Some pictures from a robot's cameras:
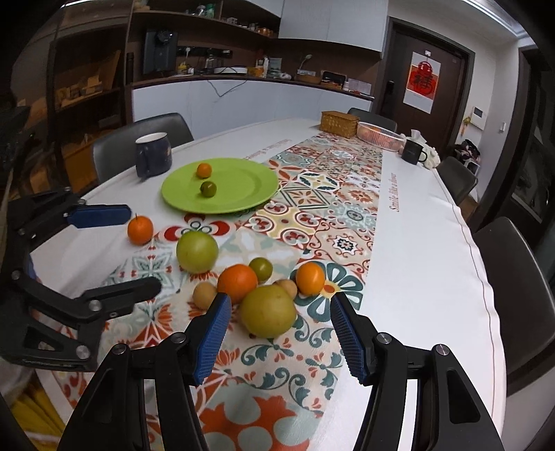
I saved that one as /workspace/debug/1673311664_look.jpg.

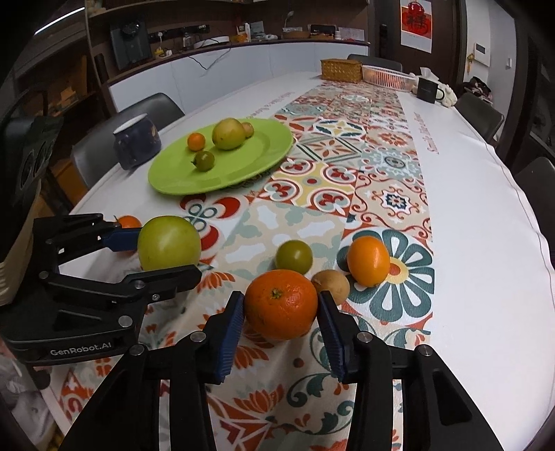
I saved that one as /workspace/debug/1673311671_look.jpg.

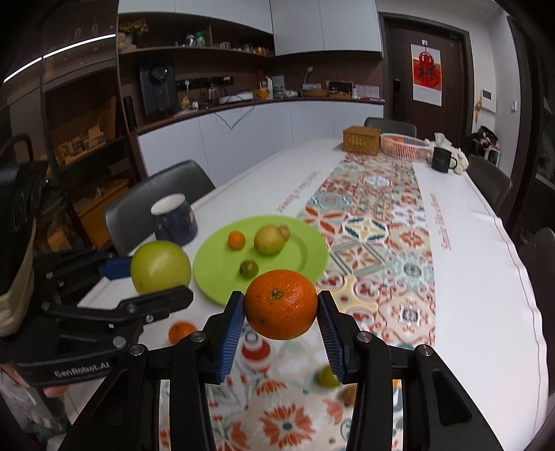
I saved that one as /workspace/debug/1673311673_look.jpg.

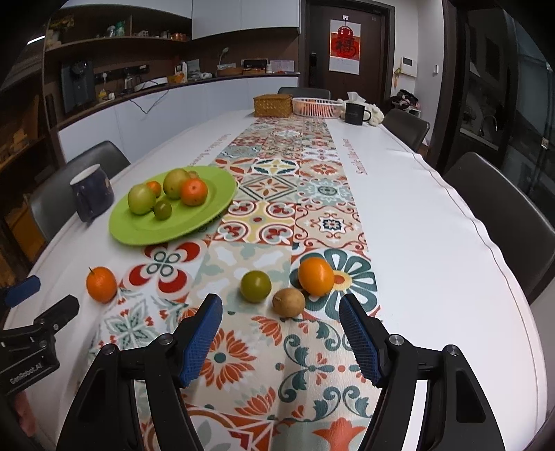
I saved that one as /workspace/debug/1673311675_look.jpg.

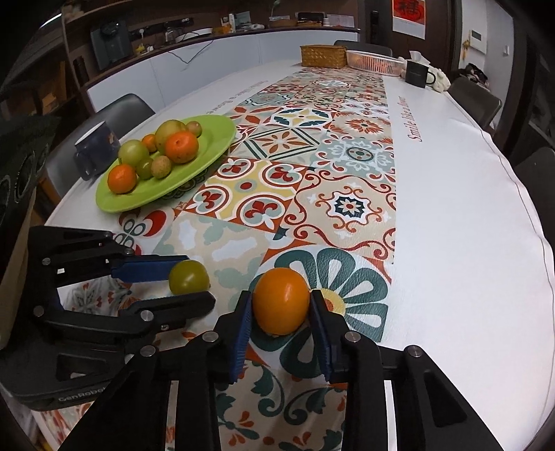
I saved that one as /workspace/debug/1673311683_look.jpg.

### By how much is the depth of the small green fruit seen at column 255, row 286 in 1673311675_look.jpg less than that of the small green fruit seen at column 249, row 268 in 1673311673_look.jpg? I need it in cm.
12.7 centimeters.

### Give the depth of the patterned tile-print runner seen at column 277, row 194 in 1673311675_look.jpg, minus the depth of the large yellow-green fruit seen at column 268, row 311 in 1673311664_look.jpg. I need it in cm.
16.4 centimeters.

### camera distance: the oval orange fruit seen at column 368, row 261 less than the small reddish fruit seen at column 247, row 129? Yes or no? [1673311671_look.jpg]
Yes.

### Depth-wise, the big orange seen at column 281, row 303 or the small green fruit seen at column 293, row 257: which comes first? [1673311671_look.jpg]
The big orange.

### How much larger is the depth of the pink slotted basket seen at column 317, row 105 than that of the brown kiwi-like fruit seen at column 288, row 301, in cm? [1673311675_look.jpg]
64.0 centimeters.

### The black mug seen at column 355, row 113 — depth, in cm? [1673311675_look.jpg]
76.9 centimeters.

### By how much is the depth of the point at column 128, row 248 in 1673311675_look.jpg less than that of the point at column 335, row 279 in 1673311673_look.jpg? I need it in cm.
6.9 centimeters.

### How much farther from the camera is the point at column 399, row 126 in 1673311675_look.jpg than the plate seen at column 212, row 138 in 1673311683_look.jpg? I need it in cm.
47.6 centimeters.

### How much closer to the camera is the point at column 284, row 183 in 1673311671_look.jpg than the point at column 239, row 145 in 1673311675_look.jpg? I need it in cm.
28.7 centimeters.

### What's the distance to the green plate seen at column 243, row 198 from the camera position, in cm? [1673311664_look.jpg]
35.8 centimeters.

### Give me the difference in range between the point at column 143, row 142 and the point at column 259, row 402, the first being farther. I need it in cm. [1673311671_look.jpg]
19.8 centimeters.

